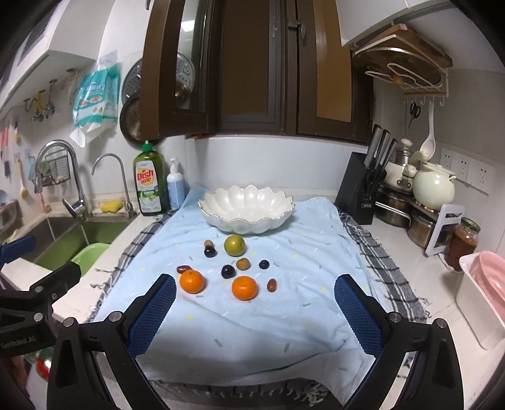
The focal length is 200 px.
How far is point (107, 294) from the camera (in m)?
0.284
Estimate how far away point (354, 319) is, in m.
0.080
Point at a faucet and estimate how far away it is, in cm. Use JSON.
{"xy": [109, 154], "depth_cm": 49.9}
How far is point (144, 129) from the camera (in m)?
0.357
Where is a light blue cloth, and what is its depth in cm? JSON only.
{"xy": [213, 338], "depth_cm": 24.2}
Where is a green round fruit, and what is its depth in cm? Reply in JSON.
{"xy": [234, 244], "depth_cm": 42.3}
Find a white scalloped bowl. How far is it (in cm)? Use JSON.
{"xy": [249, 209], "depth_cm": 65.7}
